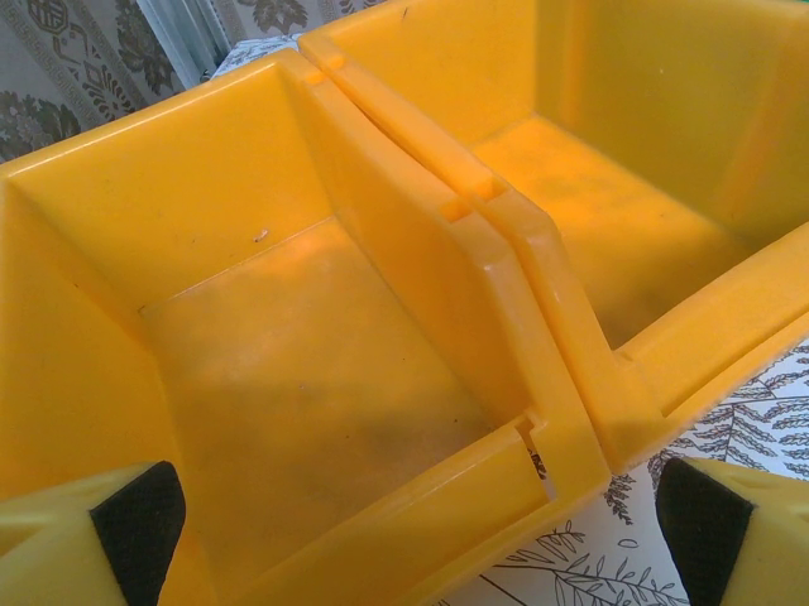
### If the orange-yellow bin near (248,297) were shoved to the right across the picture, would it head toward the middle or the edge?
The middle

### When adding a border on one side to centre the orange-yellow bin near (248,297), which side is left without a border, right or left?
Right

